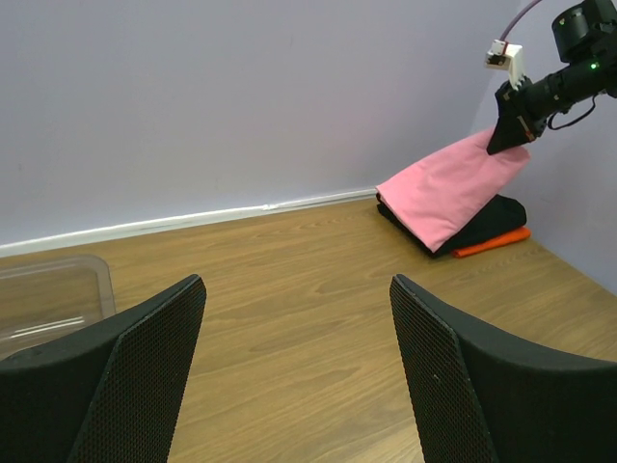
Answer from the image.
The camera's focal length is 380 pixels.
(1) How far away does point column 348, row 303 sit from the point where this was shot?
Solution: Relative to the camera, point column 348, row 303 sits at a depth of 611 mm.
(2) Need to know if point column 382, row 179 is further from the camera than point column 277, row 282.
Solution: yes
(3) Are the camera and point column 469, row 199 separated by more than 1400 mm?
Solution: no
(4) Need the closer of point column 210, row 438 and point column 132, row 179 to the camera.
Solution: Of point column 132, row 179 and point column 210, row 438, the one nearer the lens is point column 210, row 438.
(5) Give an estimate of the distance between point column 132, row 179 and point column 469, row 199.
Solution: The straight-line distance between point column 132, row 179 and point column 469, row 199 is 612 mm.
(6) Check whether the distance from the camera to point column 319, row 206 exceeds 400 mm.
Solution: yes
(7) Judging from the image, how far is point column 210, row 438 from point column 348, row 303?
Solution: The estimated distance from point column 348, row 303 to point column 210, row 438 is 285 mm.
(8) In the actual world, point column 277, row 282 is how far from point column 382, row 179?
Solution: The real-world distance between point column 277, row 282 and point column 382, row 179 is approximately 462 mm.
